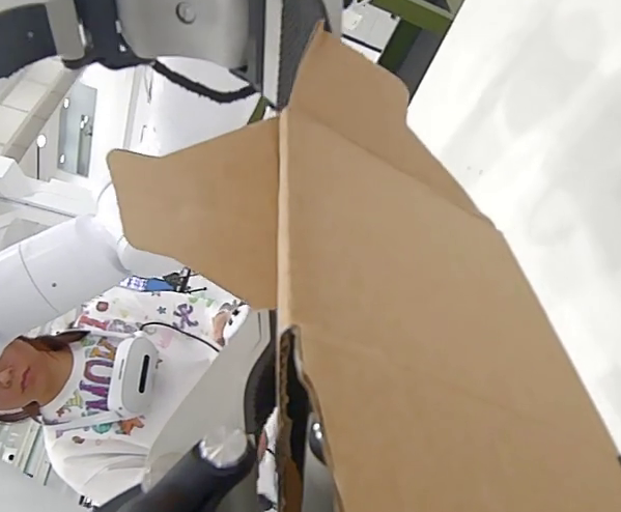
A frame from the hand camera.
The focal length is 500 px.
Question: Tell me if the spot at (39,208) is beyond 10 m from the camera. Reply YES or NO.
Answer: NO

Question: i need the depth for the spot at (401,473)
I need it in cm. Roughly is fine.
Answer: 7 cm

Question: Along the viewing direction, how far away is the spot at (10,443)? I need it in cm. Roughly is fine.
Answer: 393 cm

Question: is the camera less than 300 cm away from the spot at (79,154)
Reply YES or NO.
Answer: NO

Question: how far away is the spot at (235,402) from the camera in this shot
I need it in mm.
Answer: 94 mm

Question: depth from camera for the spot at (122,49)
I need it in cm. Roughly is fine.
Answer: 22 cm

